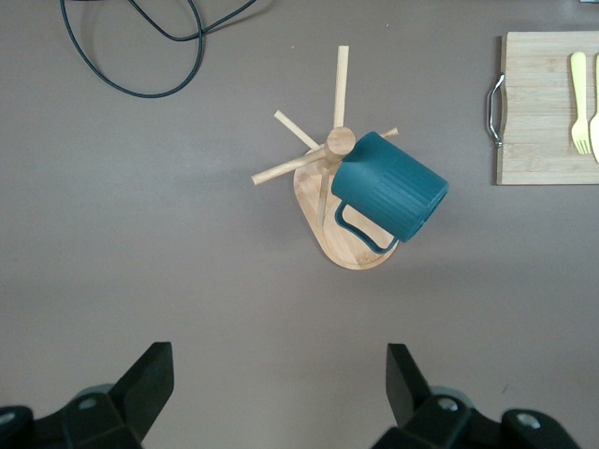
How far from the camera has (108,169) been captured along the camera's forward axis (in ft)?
1.957

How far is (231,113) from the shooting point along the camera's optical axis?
590 mm

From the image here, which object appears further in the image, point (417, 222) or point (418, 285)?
point (418, 285)

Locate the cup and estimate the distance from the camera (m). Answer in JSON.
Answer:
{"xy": [388, 187], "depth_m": 0.340}

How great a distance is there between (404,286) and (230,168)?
35.2 centimetres

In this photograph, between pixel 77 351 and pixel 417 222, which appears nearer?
pixel 417 222

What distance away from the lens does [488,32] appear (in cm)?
57.8

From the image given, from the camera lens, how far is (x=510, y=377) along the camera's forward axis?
24.77 inches

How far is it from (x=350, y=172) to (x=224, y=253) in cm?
32.8

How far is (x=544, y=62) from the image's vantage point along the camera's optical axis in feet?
1.858

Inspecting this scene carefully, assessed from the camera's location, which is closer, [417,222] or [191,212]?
[417,222]

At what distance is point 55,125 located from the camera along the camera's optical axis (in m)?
0.589

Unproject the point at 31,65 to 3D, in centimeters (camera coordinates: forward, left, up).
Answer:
(58.1, 43.7, 26.2)

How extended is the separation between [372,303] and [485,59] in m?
0.440

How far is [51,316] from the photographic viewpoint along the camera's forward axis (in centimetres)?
61.7

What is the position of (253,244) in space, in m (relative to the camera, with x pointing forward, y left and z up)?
(0.608, 0.082, -0.027)

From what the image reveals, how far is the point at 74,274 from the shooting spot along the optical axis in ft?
2.004

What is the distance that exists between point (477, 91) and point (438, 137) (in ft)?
0.317
